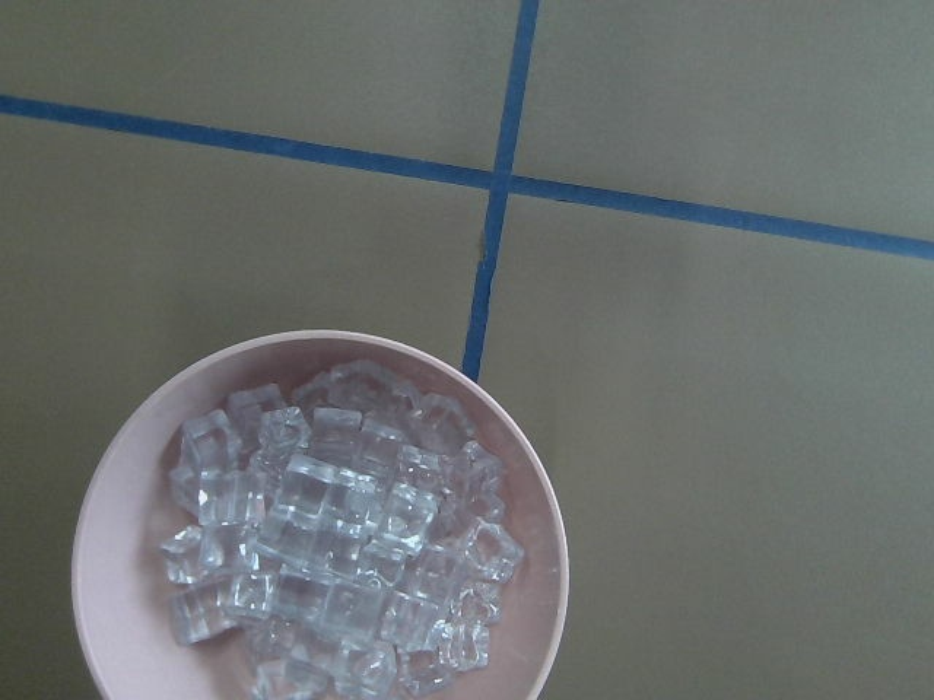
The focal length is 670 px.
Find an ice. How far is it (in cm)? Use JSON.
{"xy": [183, 547], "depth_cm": 31.9}
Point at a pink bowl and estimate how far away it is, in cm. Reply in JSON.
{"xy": [121, 589], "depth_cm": 29.7}
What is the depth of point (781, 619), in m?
0.373
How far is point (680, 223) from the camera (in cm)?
37.5
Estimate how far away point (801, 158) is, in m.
0.376
